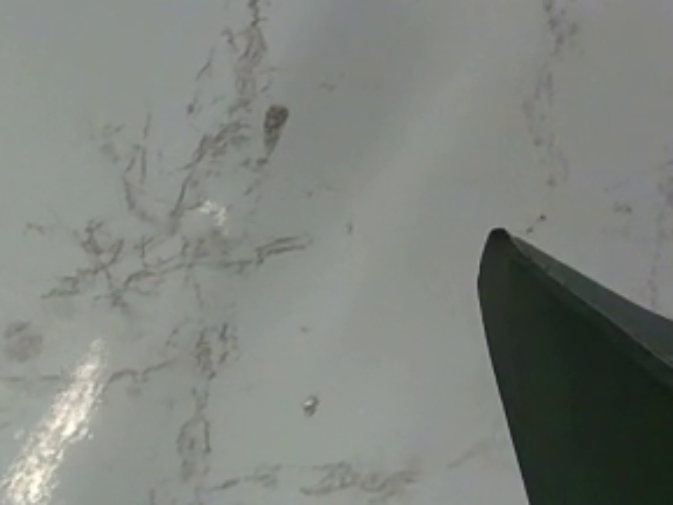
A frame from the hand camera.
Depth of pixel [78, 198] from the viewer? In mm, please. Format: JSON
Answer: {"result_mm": 279}
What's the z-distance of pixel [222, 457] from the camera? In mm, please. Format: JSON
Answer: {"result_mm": 312}
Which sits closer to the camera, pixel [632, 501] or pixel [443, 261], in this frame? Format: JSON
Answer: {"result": "pixel [632, 501]"}
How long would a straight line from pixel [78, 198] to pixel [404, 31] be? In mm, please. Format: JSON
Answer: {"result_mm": 115}
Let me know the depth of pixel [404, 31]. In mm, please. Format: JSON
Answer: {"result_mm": 285}
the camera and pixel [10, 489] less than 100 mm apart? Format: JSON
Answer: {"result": false}
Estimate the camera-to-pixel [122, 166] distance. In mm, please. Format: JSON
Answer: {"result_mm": 279}
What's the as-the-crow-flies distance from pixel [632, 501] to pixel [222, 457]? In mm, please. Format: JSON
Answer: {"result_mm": 224}
